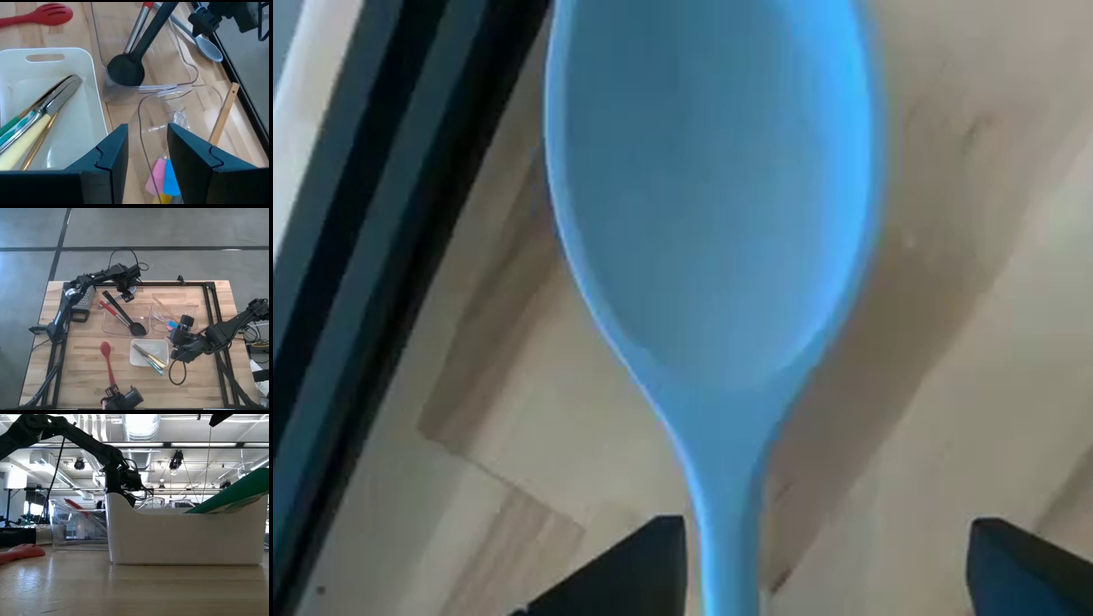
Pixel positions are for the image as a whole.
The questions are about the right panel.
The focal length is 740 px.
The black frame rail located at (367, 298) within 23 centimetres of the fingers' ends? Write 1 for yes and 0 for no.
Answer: 1
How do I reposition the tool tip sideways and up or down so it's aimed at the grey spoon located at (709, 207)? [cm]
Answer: left 1.9 centimetres / up 4.6 centimetres
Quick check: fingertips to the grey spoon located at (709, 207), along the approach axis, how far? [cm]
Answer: 3.6 centimetres
